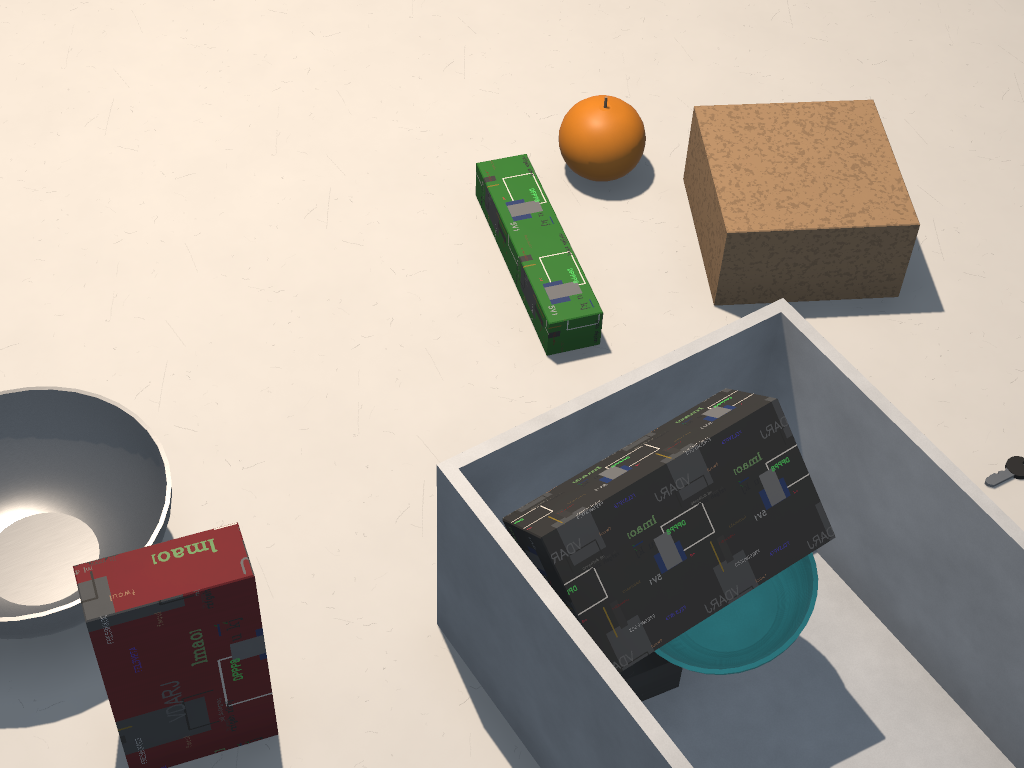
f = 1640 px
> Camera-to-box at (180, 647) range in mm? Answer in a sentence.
The distance between the camera and the box at (180, 647) comes out to 915 mm.
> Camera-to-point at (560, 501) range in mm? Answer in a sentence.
The distance between the camera and the point at (560, 501) comes out to 943 mm.
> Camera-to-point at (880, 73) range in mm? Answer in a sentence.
The distance between the camera and the point at (880, 73) comes out to 1480 mm.
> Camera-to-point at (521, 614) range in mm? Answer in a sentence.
The distance between the camera and the point at (521, 614) comes out to 930 mm.
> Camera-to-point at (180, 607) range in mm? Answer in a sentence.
The distance between the camera and the point at (180, 607) comes out to 888 mm.
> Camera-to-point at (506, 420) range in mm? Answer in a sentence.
The distance between the camera and the point at (506, 420) comes out to 1197 mm.
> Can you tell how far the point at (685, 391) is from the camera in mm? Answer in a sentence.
The range from the camera to the point at (685, 391) is 1041 mm.
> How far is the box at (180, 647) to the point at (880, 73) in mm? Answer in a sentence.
The 3D distance between the box at (180, 647) and the point at (880, 73) comes to 878 mm.
